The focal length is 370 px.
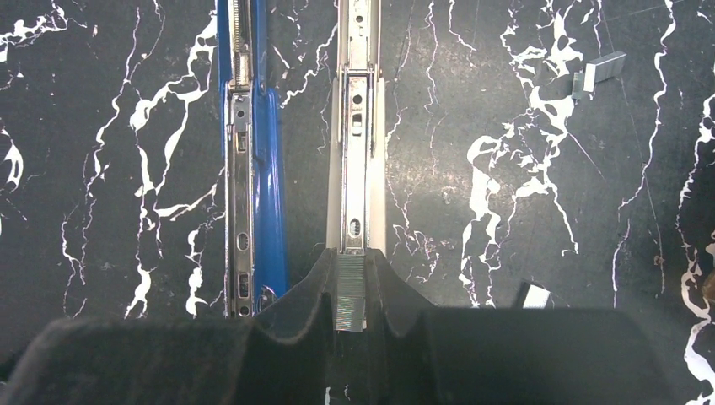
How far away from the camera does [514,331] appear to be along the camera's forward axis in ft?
0.12

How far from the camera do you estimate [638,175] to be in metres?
0.22

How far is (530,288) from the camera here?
8.46 inches

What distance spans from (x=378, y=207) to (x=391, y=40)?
0.10 meters

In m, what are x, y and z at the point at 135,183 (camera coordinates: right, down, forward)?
(-0.142, -0.014, 0.231)

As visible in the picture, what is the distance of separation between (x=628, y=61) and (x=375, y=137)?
6.49 inches

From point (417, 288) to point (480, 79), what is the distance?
0.13 metres

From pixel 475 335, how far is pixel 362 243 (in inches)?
6.12

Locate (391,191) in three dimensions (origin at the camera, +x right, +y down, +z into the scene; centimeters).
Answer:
(2.1, -0.9, 22.5)

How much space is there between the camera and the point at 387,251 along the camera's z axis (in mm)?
224

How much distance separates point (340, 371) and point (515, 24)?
0.790 feet

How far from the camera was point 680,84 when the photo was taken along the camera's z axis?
222 millimetres

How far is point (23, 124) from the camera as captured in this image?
23.5cm

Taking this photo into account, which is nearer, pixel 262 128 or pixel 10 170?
pixel 262 128

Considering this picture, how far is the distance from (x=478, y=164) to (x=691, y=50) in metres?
0.15

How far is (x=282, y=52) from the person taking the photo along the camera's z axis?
0.757 feet

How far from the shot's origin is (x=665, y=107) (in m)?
0.22

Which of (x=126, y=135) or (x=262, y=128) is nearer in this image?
(x=262, y=128)

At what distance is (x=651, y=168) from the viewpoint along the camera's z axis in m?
0.22

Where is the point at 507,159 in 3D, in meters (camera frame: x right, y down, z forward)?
(0.091, -0.029, 0.223)
